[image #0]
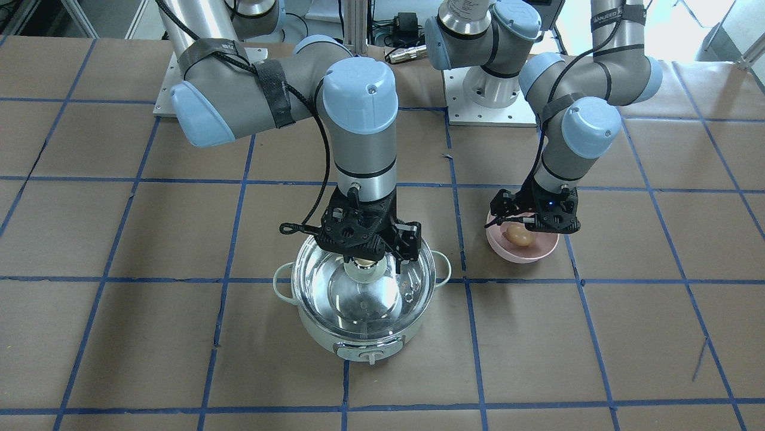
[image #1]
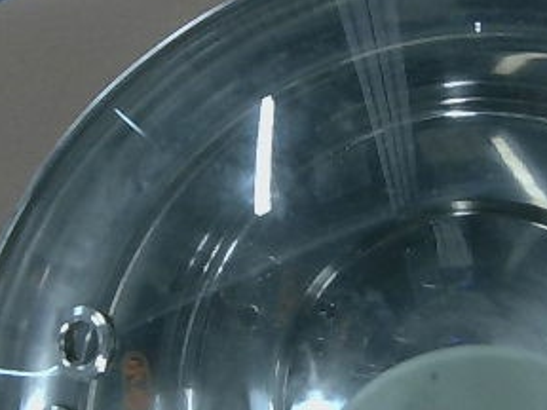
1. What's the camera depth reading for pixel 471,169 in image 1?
~10.4 inches
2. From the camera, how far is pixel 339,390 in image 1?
~11.4 inches
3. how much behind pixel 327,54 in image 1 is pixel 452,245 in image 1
~2.2 inches
